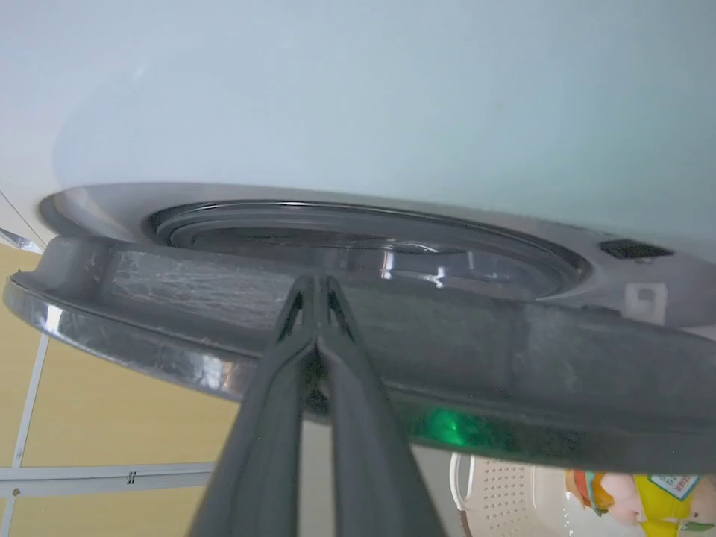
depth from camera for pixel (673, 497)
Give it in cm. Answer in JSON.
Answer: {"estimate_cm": 43.6}
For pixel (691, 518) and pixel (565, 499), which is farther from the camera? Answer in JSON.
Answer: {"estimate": "pixel (565, 499)"}
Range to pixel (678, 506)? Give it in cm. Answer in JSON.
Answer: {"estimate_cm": 43.7}
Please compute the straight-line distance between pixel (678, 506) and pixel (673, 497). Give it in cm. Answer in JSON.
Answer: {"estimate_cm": 1.4}
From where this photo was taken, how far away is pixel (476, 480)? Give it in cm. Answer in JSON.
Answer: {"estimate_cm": 58.0}
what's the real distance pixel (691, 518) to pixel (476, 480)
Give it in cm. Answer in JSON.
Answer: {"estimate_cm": 24.5}
